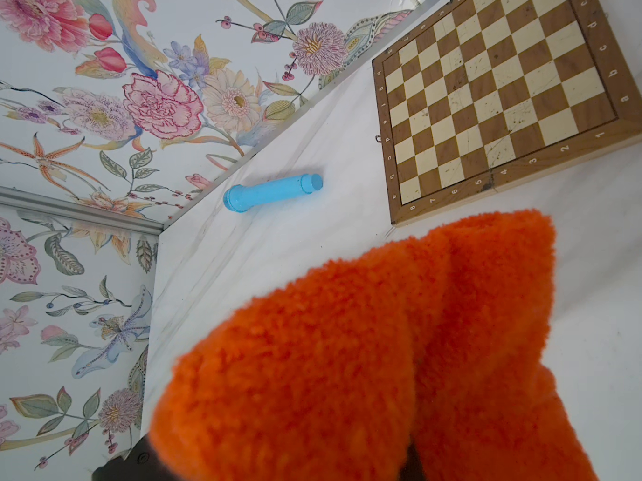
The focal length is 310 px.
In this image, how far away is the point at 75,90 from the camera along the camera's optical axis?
58.0cm

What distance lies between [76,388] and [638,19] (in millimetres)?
1124

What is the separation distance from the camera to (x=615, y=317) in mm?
215

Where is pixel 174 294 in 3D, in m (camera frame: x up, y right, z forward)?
(-0.120, -0.344, 0.804)

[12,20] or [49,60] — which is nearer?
[12,20]

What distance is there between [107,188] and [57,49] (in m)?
0.37

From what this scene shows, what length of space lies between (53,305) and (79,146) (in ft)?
1.21

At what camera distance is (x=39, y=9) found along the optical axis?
466 millimetres

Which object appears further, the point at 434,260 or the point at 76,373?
the point at 76,373

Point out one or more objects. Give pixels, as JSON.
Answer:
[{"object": "fluffy orange cloth", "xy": [359, 385]}]

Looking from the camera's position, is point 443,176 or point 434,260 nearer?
point 434,260

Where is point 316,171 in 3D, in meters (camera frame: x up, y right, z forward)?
(0.104, -0.003, 0.507)

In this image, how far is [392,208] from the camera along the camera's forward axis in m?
0.37

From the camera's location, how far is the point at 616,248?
221mm

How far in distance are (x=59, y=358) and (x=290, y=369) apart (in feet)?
3.19

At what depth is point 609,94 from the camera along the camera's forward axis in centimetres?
23.1

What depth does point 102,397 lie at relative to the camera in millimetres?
831

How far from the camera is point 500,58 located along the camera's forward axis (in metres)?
0.31
